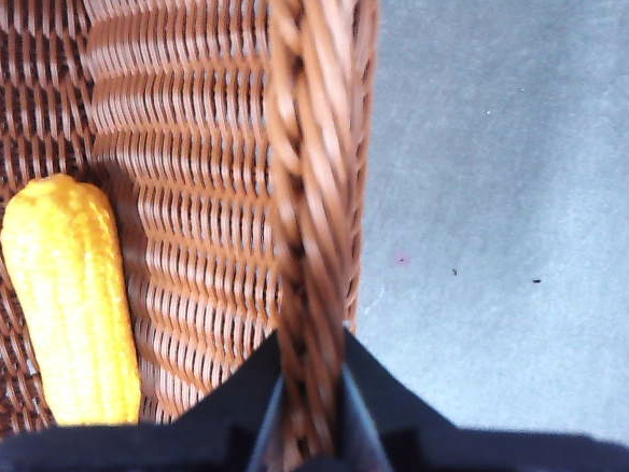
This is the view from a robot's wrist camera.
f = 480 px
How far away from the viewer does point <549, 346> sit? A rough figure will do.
The depth is 335 mm.

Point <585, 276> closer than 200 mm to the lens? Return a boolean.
False

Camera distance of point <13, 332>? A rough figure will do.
Roughly 233 mm.

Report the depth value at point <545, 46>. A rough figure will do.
Roughly 334 mm from the viewpoint.

